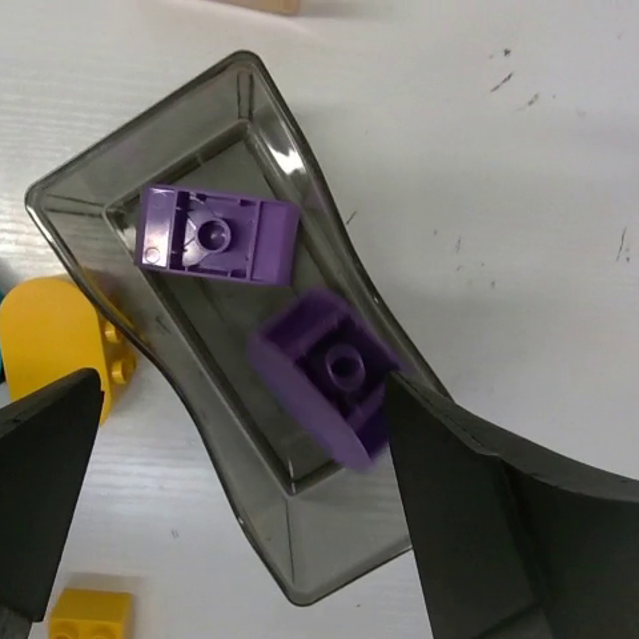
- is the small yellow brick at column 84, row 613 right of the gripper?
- No
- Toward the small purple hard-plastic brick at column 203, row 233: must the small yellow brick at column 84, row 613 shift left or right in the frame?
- Right
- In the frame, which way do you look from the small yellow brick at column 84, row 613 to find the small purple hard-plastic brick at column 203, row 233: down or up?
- Up
